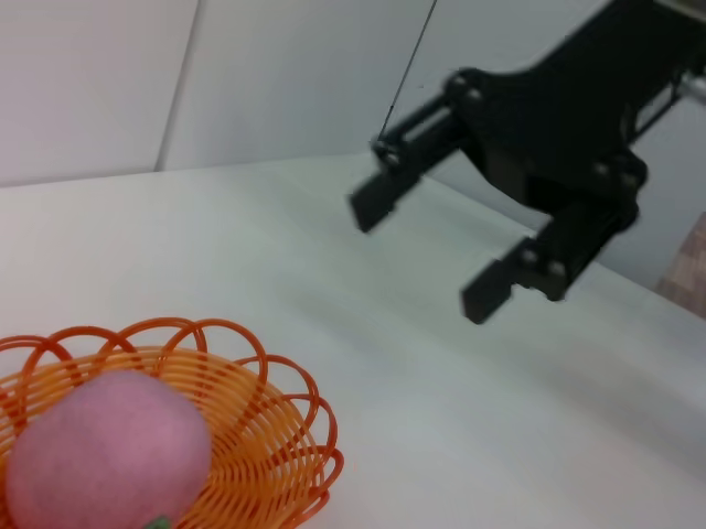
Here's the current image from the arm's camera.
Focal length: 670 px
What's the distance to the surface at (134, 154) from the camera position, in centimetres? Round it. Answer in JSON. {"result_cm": 53}
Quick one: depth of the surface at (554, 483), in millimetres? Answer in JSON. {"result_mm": 373}
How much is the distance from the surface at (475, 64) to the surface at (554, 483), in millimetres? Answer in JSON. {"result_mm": 584}
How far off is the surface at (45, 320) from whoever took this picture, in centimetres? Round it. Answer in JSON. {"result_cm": 34}
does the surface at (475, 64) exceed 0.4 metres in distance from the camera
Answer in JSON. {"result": true}
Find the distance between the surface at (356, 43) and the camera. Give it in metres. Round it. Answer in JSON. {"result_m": 0.72}
